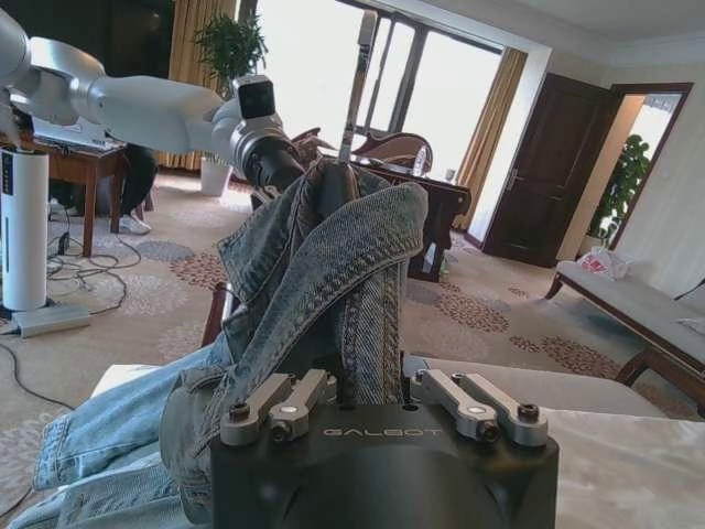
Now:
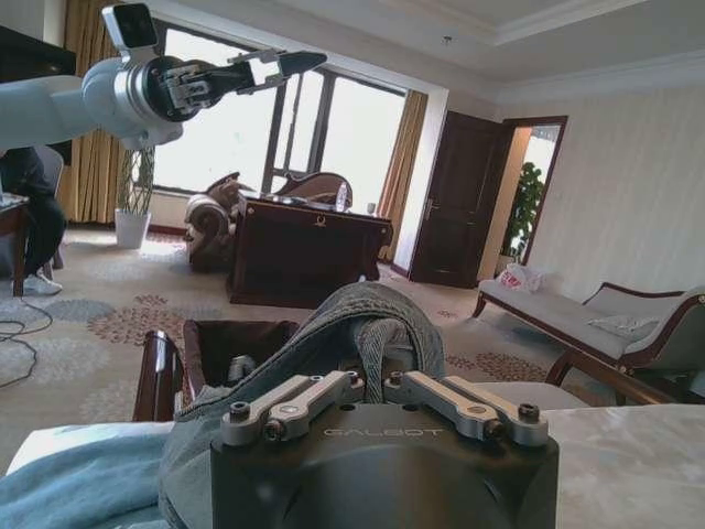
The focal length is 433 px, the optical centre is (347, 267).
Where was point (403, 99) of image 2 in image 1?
[499, 58]
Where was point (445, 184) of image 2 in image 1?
[534, 154]
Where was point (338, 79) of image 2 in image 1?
[430, 33]
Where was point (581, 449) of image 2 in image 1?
[642, 462]
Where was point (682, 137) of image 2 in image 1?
out of view
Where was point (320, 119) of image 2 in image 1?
[406, 76]
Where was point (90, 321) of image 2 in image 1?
[173, 262]
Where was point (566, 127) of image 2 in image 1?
[689, 96]
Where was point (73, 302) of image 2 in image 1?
[159, 243]
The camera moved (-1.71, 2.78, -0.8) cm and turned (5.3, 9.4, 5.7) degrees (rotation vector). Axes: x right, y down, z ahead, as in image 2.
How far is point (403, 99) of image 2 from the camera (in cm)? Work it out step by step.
Match in image 1: (499, 58)
Lens distortion: small
Corrected for the turn = (499, 58) rotated by (-5.3, -9.4, -5.7) degrees = (401, 103)
Shift in y = 103 − 99 = 4 px, too small to triangulate
Depth ≈ 542.3 cm
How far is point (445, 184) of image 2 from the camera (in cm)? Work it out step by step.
Match in image 1: (534, 154)
Lens distortion: small
Corrected for the turn = (534, 154) rotated by (-5.3, -9.4, -5.7) degrees = (443, 187)
Shift in y = 187 − 184 = 3 px, too small to triangulate
Depth ≈ 502.0 cm
